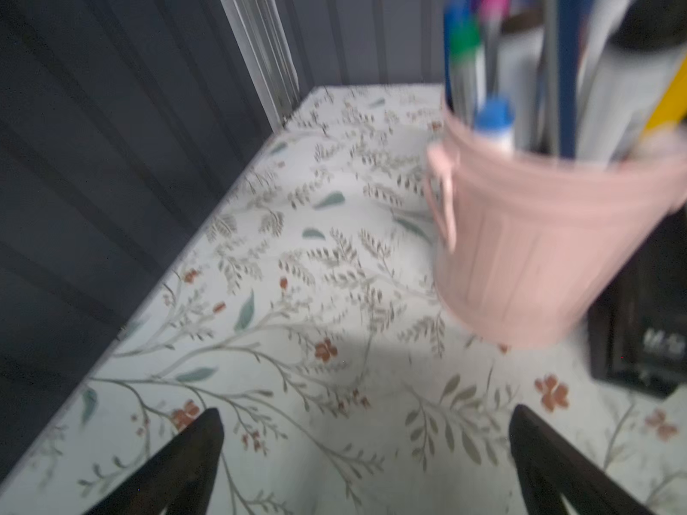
- delta depth the surface at [333, 438] vs the surface at [615, 68]?
[1] 0.090m [2] 0.146m [3] 0.056m
- [1] 0.090m
- Tell me how far into the scene the surface at [469, 212] sits, measured from the camera.
[1] 0.111m [2] 0.077m
- [1] 0.111m
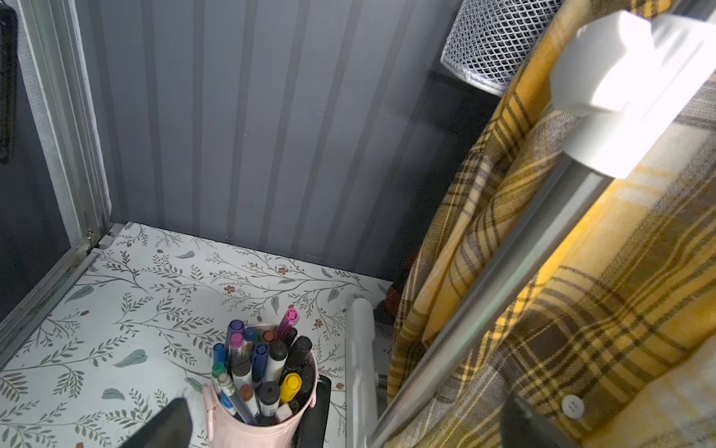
- Tell me how far into the scene the surface at [536, 400] sits, measured from the camera.
[1] 0.208m [2] 0.750m [3] 0.395m
- [1] 0.208m
